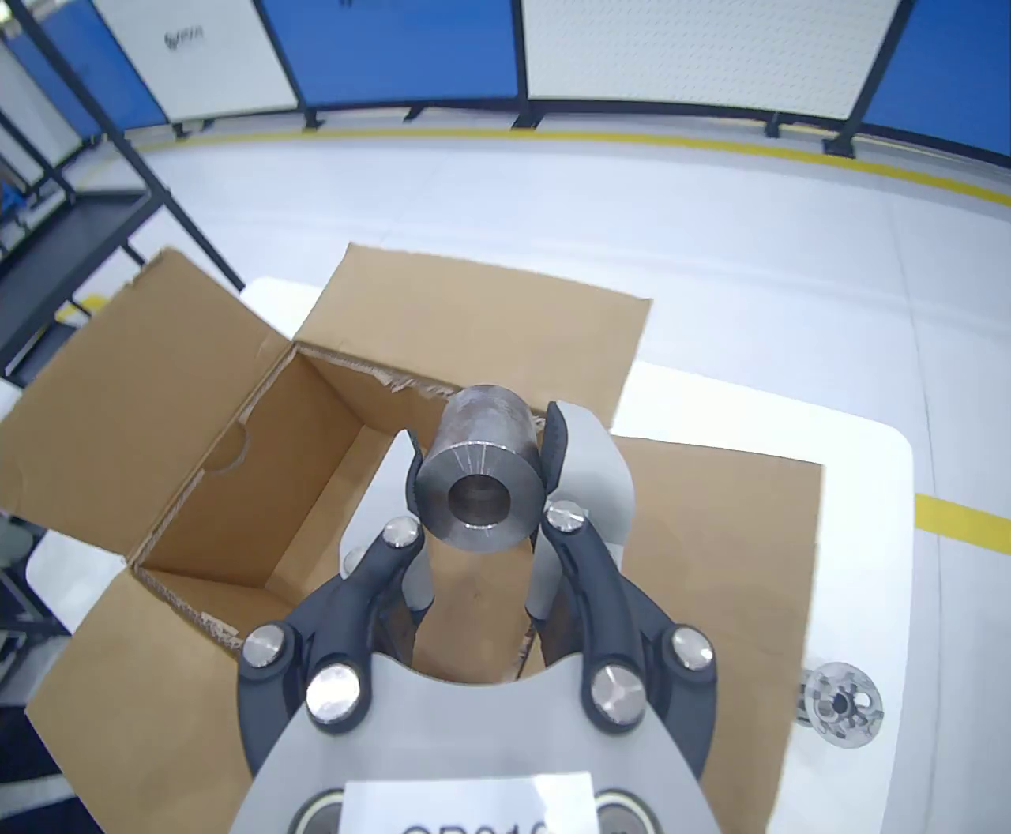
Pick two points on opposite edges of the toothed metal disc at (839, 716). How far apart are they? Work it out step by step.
Real size ≈ 5.6 cm
Edges: (836, 746), (846, 664)
Apparent size = √((846 - 836)² + (746 - 664)²) = 83 px
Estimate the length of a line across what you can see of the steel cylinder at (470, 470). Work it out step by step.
Real size ≈ 3.3 cm
Edges: (417, 477), (539, 461)
Apparent size = √((539 - 417)² + (477 - 461)²) = 123 px
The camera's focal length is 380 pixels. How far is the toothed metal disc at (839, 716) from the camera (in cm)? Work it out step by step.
Depth = focal length × real size / apparent size = 380 × 5.6 / 83 = 25.6 cm
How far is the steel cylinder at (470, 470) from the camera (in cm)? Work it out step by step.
Depth = focal length × real size / apparent size = 380 × 3.3 / 123 = 10.2 cm
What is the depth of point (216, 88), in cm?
234.6
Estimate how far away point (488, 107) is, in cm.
202.9
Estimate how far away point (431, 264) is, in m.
0.370
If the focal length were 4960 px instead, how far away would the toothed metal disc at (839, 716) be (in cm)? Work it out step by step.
Depth = focal length × real size / apparent size = 4960 × 5.6 / 83 = 334.7 cm
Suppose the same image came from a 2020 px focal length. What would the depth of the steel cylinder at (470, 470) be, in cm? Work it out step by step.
Depth = focal length × real size / apparent size = 2020 × 3.3 / 123 = 54.2 cm
